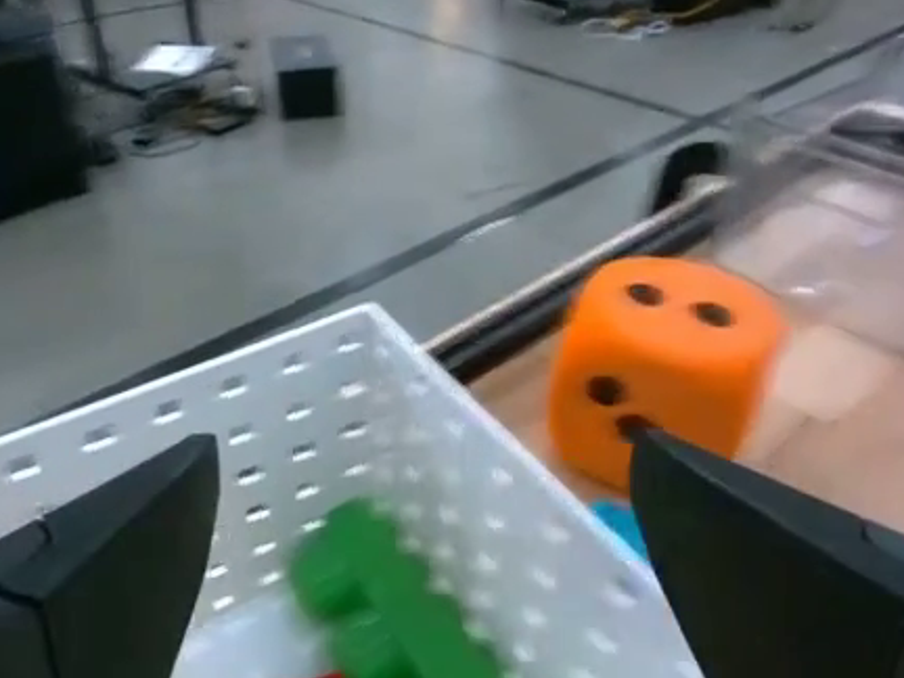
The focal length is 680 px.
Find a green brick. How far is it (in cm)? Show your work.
Location: (373, 599)
Edges: (344, 674), (452, 596)
Span in the image = sqrt((452 - 344)^2 + (674 - 596)^2) = 133 px
Physical span: about 4.5 cm
Distance from the camera = focal length * physical span / span in the image = 680 * 4.5 / 133 = 23.0 cm
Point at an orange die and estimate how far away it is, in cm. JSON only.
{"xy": [660, 369], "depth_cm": 26.5}
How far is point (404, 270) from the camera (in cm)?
195.7
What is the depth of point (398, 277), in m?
1.939
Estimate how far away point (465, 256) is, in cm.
200.8
